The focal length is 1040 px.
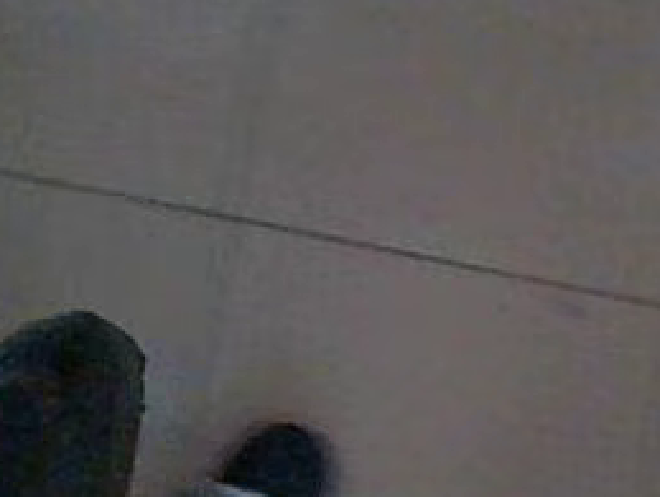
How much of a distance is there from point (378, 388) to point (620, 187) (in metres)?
0.213

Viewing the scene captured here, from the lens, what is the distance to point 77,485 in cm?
8.1

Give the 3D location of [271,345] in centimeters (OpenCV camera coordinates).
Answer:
(-3.8, 6.1, 64.3)

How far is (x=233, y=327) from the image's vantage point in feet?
2.107

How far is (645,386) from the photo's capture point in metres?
0.668

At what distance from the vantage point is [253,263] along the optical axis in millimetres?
647

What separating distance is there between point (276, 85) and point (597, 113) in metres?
0.216

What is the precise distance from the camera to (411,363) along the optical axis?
2.138ft

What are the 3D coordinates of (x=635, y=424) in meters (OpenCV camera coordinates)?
(0.203, 0.117, 0.664)

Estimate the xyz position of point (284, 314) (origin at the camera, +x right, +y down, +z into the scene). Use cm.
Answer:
(-3.0, 4.2, 64.6)

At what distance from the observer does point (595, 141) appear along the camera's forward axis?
0.681 metres

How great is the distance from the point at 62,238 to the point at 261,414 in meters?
0.164

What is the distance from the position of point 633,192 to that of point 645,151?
30mm

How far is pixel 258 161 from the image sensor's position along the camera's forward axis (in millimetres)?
653

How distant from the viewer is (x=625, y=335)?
2.198 feet

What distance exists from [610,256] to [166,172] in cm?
29.6

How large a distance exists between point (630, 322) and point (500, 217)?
0.369 ft

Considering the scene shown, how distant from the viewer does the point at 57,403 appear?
0.257 ft
